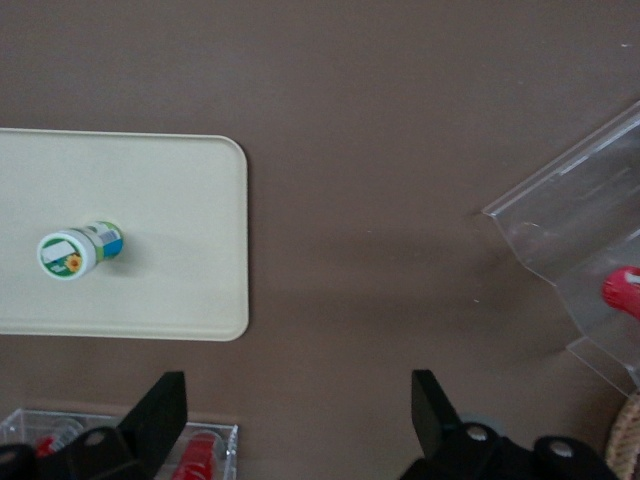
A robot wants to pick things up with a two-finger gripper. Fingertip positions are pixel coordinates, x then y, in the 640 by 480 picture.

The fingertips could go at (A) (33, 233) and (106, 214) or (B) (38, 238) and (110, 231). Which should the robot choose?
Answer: B

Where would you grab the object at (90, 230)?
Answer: [[62, 220], [94, 280]]

